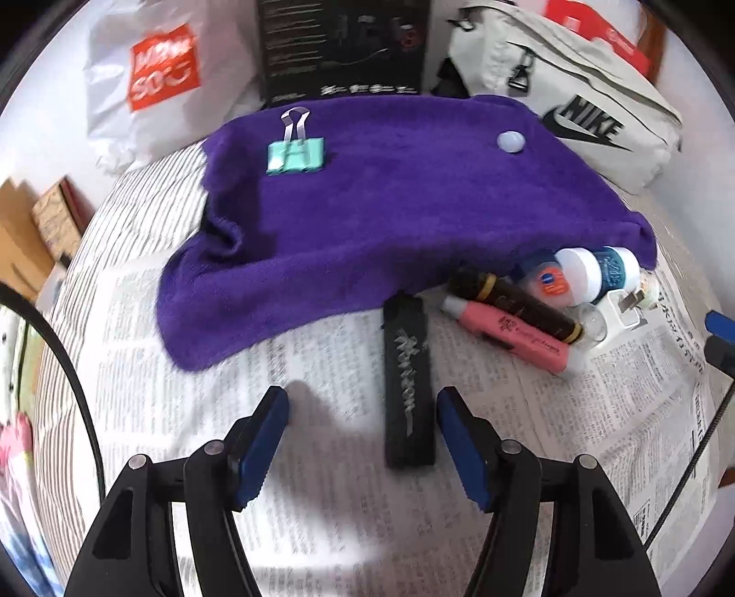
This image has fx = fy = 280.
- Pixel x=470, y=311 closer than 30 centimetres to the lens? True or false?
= True
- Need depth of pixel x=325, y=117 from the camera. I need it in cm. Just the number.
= 21.3
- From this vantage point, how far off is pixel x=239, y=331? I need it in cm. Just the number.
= 12.5
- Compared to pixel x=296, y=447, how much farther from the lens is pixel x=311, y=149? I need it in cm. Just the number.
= 7.5
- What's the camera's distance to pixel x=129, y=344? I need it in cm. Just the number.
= 12.9
